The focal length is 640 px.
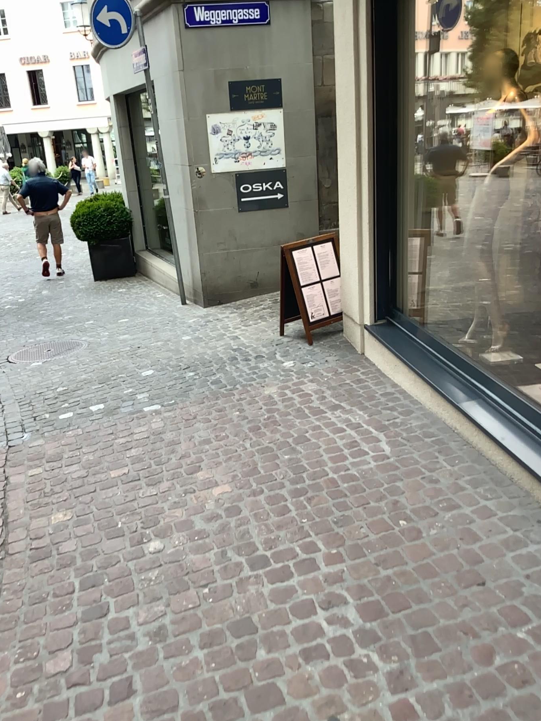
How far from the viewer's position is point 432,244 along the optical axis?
4488 mm

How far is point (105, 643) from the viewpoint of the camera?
2.21 metres

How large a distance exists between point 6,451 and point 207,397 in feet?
4.36

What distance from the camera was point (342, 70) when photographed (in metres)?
4.26

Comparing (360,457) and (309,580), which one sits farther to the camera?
(360,457)

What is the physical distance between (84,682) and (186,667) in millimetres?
328

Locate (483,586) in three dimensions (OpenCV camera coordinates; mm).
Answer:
(751, 796, 2273)

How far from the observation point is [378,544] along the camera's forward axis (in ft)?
8.45

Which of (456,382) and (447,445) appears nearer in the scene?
(447,445)

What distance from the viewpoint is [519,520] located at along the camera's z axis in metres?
2.62

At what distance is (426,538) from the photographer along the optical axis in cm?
257

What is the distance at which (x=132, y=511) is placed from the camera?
10.0 ft

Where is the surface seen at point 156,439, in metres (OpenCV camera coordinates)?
(-0.69, 0.48, 3.86)

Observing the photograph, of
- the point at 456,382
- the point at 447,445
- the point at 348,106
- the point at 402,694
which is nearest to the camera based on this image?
the point at 402,694

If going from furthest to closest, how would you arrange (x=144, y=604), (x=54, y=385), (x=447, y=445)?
(x=54, y=385), (x=447, y=445), (x=144, y=604)

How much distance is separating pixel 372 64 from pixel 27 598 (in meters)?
3.66

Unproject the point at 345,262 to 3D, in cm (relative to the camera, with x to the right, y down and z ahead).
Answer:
(56, -74, 476)

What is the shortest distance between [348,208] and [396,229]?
0.38 metres

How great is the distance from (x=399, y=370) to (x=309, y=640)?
7.63 ft

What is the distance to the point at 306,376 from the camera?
465cm

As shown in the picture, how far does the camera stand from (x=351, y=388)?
430cm

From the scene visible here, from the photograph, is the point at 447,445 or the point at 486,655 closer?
the point at 486,655

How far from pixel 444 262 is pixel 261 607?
302 centimetres
